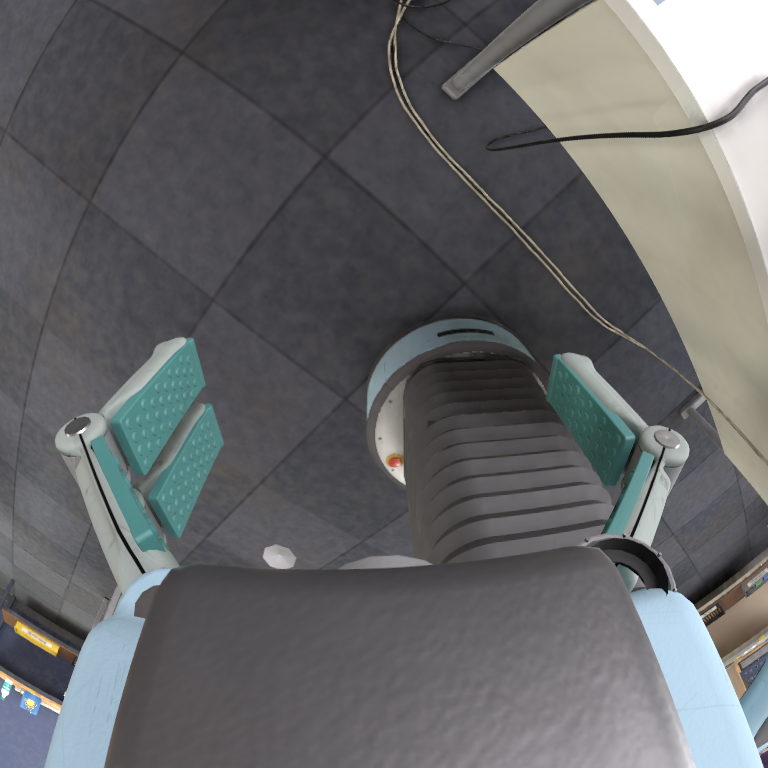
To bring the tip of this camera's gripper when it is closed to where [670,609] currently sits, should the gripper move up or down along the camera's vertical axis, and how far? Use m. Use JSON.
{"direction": "down", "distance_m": 0.027}

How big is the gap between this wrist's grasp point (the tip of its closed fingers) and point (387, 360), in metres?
0.868

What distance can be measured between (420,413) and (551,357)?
2.016 feet

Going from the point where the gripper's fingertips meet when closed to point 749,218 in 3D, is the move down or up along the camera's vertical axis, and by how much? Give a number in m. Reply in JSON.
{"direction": "up", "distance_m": 0.169}

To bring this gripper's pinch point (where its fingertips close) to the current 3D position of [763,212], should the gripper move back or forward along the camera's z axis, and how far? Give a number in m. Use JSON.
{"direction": "forward", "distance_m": 0.119}

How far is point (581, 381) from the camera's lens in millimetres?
112

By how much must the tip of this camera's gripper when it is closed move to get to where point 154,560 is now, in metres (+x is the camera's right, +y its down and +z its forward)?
(-0.035, 0.028, -0.080)

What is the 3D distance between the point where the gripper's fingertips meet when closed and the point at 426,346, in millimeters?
786

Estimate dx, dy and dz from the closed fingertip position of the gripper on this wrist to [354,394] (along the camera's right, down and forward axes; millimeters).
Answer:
(-88, 32, 1073)

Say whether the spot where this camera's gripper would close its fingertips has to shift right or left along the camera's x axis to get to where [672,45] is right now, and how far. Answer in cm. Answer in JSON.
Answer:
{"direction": "right", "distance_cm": 24.5}

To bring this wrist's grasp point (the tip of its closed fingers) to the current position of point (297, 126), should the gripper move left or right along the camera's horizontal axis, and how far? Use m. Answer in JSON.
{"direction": "left", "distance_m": 0.209}

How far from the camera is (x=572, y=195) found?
90.9 centimetres

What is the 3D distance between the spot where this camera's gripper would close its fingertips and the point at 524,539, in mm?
413

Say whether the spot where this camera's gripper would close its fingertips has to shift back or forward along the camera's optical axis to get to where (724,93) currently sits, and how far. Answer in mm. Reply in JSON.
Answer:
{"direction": "forward", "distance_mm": 64}

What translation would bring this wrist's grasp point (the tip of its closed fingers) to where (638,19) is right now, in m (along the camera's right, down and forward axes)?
(0.209, -0.298, 0.044)

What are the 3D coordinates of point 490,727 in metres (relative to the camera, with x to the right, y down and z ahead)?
(0.005, 0.016, 0.013)

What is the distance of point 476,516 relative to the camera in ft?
1.661

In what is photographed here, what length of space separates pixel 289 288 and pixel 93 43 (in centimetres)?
98.8

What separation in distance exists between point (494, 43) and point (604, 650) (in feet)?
2.374

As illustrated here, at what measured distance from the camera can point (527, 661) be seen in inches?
0.63
